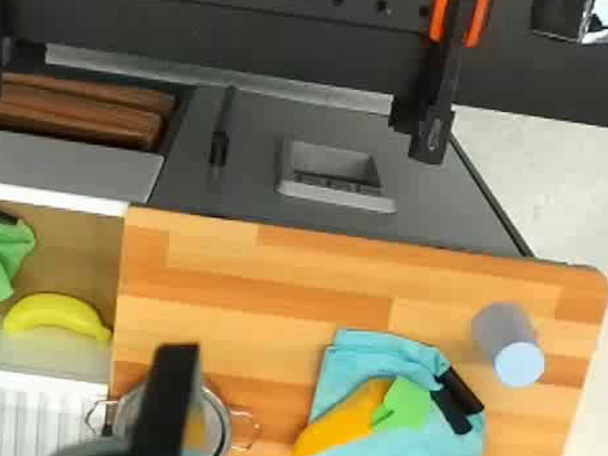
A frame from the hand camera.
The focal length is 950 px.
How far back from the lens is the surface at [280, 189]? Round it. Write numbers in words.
Eighty-five centimetres.
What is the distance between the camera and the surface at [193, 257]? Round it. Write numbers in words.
Seventy-seven centimetres.
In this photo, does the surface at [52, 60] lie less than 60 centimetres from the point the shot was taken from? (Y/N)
N.
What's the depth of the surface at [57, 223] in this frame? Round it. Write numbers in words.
Eighty-five centimetres.
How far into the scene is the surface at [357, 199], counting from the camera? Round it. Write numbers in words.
Eighty-five centimetres.
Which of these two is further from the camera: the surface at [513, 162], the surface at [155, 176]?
The surface at [513, 162].
